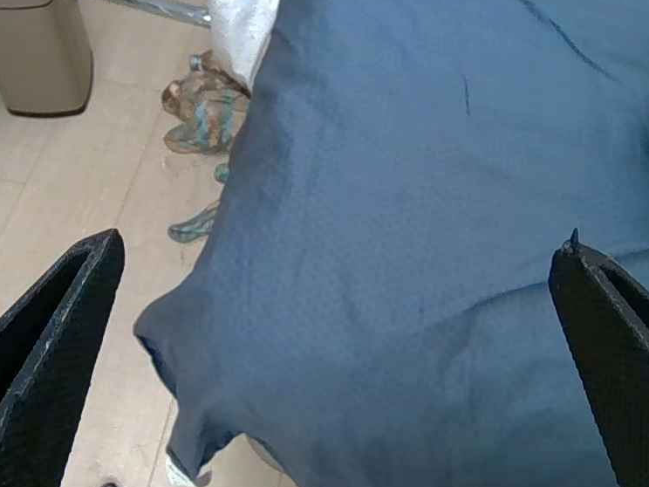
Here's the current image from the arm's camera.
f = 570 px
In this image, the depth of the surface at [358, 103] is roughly 18.2 inches.
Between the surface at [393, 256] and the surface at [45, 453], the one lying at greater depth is the surface at [393, 256].
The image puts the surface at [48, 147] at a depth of 45.9 inches.
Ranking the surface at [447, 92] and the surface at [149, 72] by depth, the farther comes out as the surface at [149, 72].
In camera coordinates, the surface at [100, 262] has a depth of 4.4 inches.
